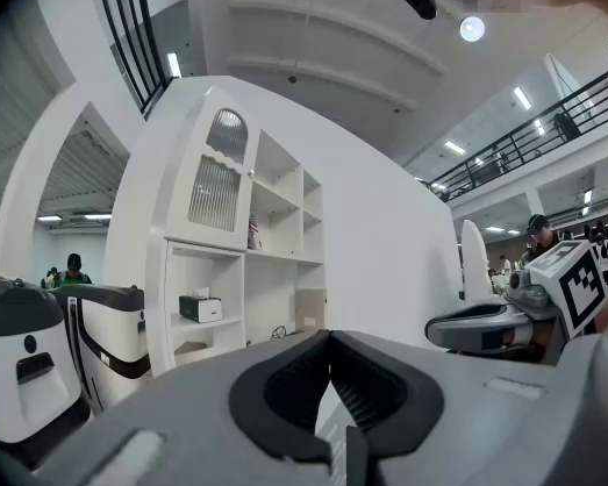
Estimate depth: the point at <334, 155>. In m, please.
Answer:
~1.706m
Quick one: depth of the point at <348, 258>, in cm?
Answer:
~137.9cm
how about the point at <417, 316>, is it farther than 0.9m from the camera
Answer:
Yep
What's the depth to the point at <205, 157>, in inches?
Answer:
~21.5in
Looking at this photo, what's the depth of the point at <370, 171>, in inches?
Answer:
~69.8in
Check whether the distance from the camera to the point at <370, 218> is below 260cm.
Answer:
Yep
